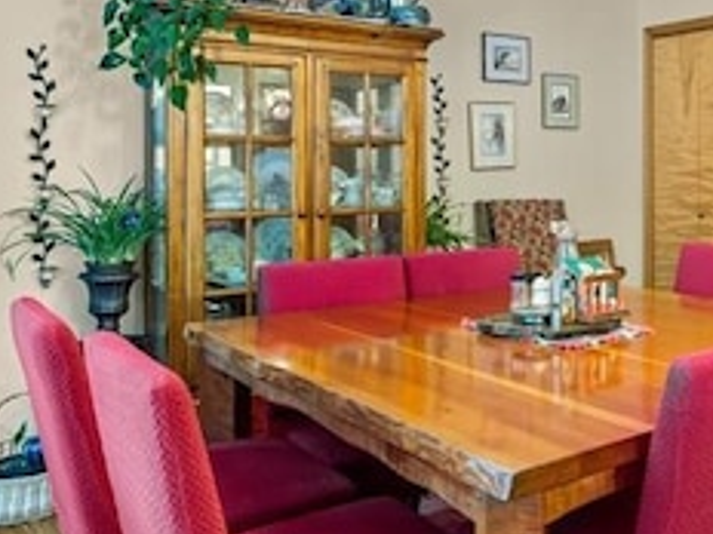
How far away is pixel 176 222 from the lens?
3.38 metres

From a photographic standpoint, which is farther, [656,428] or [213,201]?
[213,201]

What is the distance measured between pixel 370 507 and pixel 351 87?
2217 mm

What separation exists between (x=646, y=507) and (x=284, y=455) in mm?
1124

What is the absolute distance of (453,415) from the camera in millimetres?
1533

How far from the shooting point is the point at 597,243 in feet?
16.0

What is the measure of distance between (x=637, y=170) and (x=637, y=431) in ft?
13.2

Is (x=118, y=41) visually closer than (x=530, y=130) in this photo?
Yes

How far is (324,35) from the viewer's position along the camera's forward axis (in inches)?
139

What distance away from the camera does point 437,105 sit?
4.33 m

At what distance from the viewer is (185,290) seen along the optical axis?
11.2 feet

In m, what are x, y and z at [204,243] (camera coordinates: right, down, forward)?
(-0.52, -0.10, 3.43)

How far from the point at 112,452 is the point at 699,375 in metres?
0.93

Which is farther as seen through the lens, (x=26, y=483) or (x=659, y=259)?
(x=659, y=259)

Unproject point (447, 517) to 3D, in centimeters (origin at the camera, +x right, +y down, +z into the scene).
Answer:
(32, 79, 284)

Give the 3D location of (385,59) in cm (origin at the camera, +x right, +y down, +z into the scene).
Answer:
(14, -89, 368)

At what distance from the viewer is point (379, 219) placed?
3.81m

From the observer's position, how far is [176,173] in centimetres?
336

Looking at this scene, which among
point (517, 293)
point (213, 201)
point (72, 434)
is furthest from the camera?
point (213, 201)

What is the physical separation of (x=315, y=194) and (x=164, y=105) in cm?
65

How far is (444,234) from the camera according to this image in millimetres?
4076

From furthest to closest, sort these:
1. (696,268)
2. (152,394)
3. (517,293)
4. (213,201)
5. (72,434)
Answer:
(213,201) > (696,268) > (517,293) > (72,434) > (152,394)

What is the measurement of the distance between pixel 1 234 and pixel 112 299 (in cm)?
51
